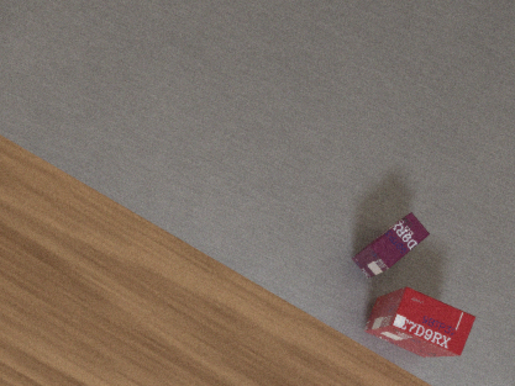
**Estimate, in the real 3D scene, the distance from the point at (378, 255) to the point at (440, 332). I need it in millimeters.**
64

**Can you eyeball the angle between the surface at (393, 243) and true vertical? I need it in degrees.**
90

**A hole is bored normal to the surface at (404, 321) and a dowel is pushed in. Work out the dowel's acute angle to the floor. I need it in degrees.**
89

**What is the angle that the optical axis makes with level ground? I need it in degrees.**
80

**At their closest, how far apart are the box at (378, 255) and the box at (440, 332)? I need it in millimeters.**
15

